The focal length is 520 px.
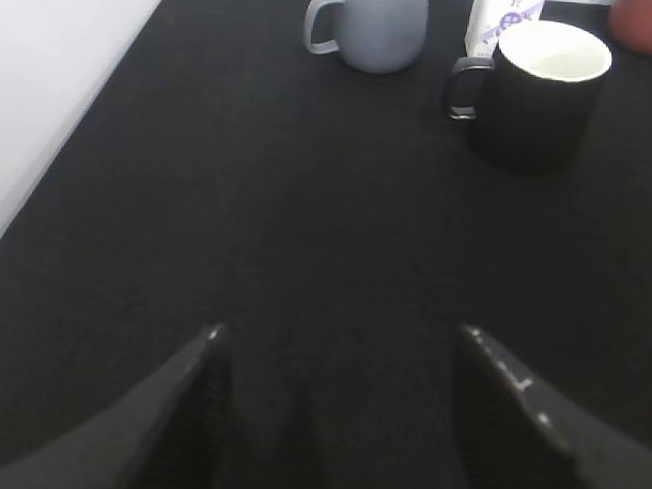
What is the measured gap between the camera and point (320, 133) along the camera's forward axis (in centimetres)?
44.5

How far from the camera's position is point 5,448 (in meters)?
0.277

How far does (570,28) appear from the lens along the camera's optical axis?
0.409m

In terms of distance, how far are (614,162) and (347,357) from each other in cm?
28.3

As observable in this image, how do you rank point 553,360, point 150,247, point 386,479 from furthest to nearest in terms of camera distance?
point 150,247 > point 553,360 > point 386,479

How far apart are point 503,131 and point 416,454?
0.254 meters

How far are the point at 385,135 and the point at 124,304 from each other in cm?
24.7

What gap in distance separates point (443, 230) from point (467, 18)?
0.326m

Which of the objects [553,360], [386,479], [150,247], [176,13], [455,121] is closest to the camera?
[386,479]

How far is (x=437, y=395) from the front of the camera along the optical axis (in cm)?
29.9

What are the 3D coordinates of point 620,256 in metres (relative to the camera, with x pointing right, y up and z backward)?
(0.203, -0.008, -0.365)

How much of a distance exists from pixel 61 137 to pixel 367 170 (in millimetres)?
275

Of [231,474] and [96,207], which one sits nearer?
[231,474]

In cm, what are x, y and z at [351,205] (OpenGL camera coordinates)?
(1.9, 2.9, -39.2)

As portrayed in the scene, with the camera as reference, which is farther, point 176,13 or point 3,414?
point 176,13

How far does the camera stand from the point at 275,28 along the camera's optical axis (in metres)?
0.560

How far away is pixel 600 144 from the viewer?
44.2 centimetres

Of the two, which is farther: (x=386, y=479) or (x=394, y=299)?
(x=394, y=299)

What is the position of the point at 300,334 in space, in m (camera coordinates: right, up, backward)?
(-0.015, -0.055, -0.322)

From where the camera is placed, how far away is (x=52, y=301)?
0.335 m

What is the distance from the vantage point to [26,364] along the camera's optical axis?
308mm

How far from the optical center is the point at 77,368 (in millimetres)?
306

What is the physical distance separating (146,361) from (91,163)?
0.188 meters
